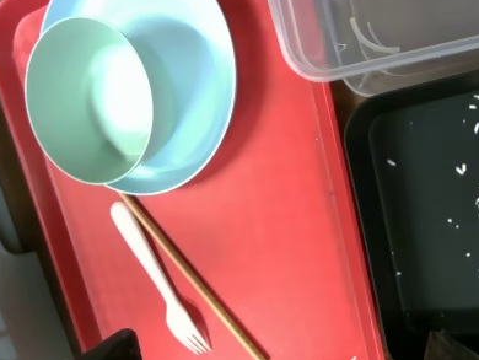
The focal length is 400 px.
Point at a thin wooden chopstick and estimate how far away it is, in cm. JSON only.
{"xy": [144, 220], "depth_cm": 34.7}
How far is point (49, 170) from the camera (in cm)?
38.0
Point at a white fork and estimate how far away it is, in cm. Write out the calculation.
Location: (182, 327)
Edges: (113, 205), (198, 353)
Span in pixels = sqrt((198 - 113)**2 + (353 - 205)**2) = 171 px
Actual span ~ 15.4 cm
Depth = focal length * actual span / span in pixels = 400 * 15.4 / 171 = 36.0 cm
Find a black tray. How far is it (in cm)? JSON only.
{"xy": [409, 128], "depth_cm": 26.5}
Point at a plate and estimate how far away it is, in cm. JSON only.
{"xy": [166, 14], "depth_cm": 29.9}
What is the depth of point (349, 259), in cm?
29.9
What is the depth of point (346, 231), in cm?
28.7
